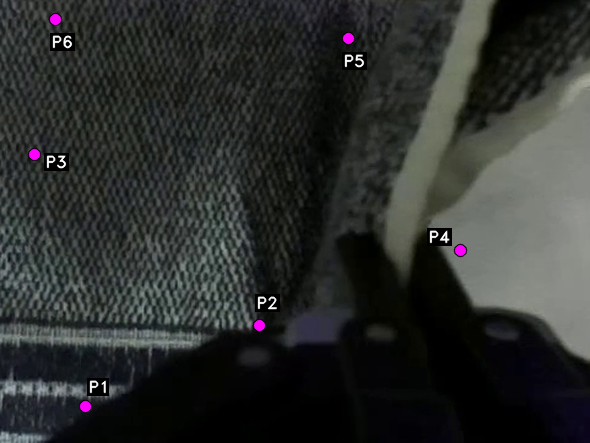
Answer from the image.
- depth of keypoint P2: 335 mm
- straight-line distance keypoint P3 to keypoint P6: 49 mm
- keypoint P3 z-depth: 317 mm
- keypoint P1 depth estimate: 320 mm
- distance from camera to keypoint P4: 359 mm
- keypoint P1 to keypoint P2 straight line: 69 mm
